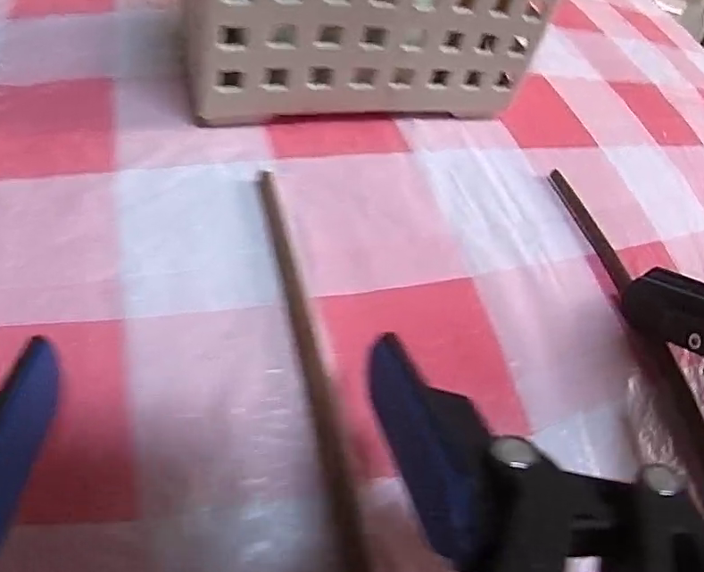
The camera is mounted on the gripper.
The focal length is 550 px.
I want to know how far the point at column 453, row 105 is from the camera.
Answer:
22.5 cm or so.
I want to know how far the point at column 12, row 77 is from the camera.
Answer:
18.7 cm or so.
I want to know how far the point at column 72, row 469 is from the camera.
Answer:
11.9 cm or so.
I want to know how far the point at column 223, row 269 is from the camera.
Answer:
16.3 cm or so.
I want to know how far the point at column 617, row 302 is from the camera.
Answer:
19.8 cm or so.
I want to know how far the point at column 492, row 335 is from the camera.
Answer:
17.5 cm or so.
